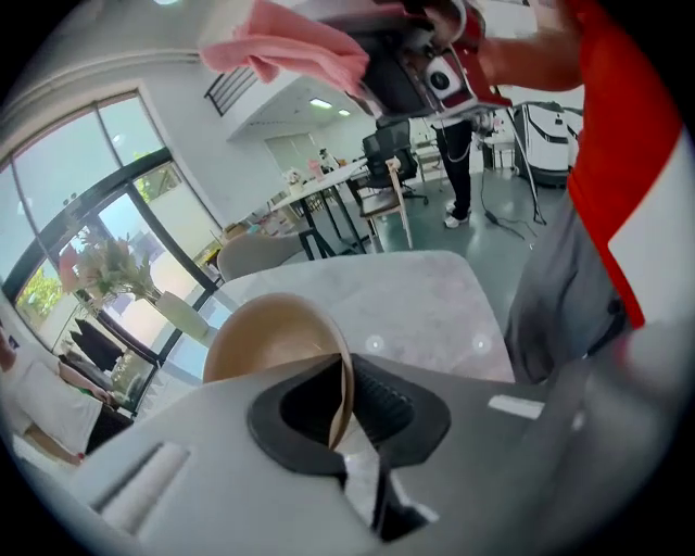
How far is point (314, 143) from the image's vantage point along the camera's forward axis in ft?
17.708

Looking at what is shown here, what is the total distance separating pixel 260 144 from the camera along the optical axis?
3166mm

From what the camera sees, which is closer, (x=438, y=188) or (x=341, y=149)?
(x=438, y=188)

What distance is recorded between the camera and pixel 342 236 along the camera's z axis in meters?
2.018

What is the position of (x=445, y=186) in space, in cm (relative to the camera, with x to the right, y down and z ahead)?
(151.7, -129.1, 199.9)

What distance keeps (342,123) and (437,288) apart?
23.276 feet

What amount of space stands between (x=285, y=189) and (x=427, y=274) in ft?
15.507

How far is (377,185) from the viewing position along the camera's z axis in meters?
1.744

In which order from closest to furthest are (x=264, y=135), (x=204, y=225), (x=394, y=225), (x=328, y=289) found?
(x=328, y=289) < (x=394, y=225) < (x=204, y=225) < (x=264, y=135)

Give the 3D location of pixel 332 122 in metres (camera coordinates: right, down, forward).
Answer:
(-0.334, -5.561, 4.704)

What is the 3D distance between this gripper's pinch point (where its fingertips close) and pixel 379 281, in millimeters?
123

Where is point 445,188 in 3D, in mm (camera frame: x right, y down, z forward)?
(1479, -1228, 1957)

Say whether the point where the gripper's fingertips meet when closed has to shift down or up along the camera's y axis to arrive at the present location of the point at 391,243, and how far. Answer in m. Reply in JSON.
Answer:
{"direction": "up", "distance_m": 0.354}

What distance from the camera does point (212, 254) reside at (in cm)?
236.2

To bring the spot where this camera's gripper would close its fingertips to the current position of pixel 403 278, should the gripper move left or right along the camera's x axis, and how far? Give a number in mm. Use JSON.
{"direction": "right", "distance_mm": 71}

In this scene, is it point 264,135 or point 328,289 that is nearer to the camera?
point 328,289

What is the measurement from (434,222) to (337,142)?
19.436 ft

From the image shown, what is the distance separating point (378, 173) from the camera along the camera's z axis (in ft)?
6.421

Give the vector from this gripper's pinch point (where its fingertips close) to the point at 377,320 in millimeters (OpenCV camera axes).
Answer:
(32, -1, 69)

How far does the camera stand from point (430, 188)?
6.958 feet

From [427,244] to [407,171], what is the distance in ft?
3.294

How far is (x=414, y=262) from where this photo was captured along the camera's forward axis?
0.214 m

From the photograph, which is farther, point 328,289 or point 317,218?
point 317,218

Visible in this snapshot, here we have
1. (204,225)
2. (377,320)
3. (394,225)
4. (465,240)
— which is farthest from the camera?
(204,225)

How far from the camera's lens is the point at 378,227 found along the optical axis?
73.76 inches

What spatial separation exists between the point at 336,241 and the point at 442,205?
1.356 m

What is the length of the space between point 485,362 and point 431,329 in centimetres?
5.9
